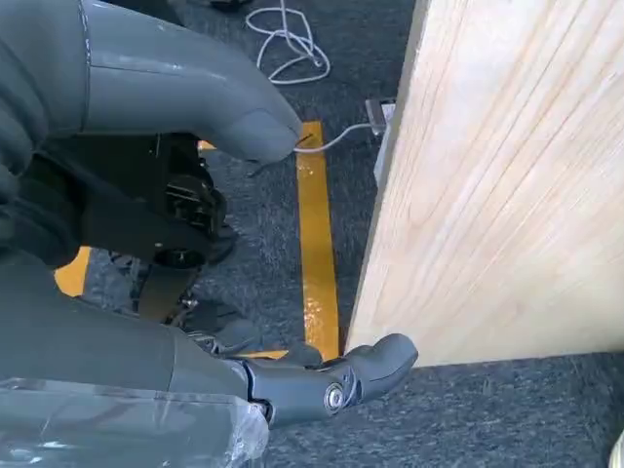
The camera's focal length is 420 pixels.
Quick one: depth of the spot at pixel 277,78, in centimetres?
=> 101.7 cm
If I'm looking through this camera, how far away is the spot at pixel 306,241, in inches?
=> 32.1 in
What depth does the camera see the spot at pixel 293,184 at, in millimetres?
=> 877 mm
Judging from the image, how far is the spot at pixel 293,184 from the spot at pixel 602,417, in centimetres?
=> 67.5 cm
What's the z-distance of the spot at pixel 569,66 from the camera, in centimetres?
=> 18.1 cm
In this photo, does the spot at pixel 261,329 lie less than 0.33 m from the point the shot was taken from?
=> no
